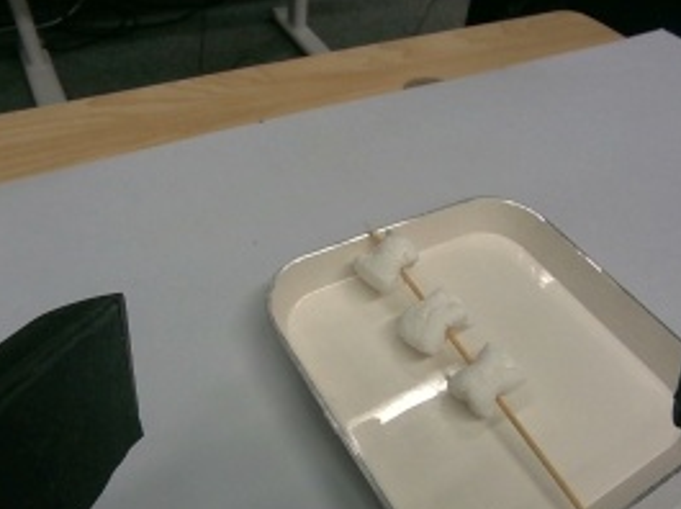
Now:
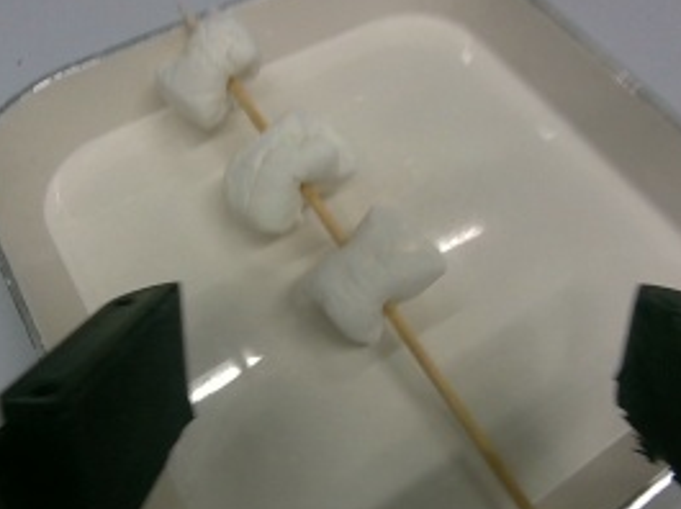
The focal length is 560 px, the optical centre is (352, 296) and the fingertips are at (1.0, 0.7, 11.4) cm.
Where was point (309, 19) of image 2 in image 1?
[433, 235]
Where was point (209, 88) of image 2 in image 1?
[392, 272]
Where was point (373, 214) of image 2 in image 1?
[489, 346]
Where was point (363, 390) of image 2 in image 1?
[483, 444]
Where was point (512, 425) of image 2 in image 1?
[570, 465]
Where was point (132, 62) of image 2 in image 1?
[342, 253]
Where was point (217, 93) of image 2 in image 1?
[395, 275]
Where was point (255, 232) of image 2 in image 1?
[417, 353]
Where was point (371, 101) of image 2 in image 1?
[469, 283]
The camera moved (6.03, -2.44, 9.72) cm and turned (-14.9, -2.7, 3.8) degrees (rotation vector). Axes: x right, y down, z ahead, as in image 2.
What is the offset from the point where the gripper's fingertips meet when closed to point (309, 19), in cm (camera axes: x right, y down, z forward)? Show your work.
Match in image 1: (433, 235)
Lens distortion: small
Corrected for the turn = (433, 235) rotated by (14.9, 2.7, -3.8) degrees = (457, 72)
Disparity in x = 457 − 309 = 148 px
Pixels from centre = 457 − 352 = 105 px
Depth = (focal length × move right − pixels from centre × move ahead) / disparity = (560 × 6.03 − 105 × 9.72) / 148 = (3376.8 − 1020.6) / 148 = 2356.2 / 148 = 15.9 cm
Right of the camera = (x − centre x) × depth / focal length = (309 − 352) × 15.9 / 560 = -1.2 cm
Down from the camera = (y − centre y) × depth / focal length = (19 − 296) × 15.9 / 560 = -7.9 cm
Offset = (right, down, depth) − fingertips = (-1.2, -7.9, 15.9) − (1.0, 0.7, 11.4) = (-2.2, -8.6, 4.5) cm
If I closed now, would that point be between the fingertips? no
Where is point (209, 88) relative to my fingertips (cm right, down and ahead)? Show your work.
Match in image 1: (392, 272)
Lens distortion: small
Corrected for the turn = (392, 272) rotated by (14.9, 2.7, -3.8) degrees = (415, 117)
Disparity in x = 415 − 209 = 206 px
Pixels from centre = 415 − 352 = 63 px
Depth = (focal length × move right − pixels from centre × move ahead) / disparity = (560 × 6.03 − 63 × 9.72) / 206 = (3376.8 − 612.36) / 206 = 2764.44 / 206 = 13.4 cm
Right of the camera = (x − centre x) × depth / focal length = (209 − 352) × 13.4 / 560 = -3.4 cm
Down from the camera = (y − centre y) × depth / focal length = (88 − 296) × 13.4 / 560 = -5.0 cm
Offset = (right, down, depth) − fingertips = (-3.4, -5.0, 13.4) − (1.0, 0.7, 11.4) = (-4.4, -5.7, 2.0) cm
If I closed now, would that point be between the fingertips? no
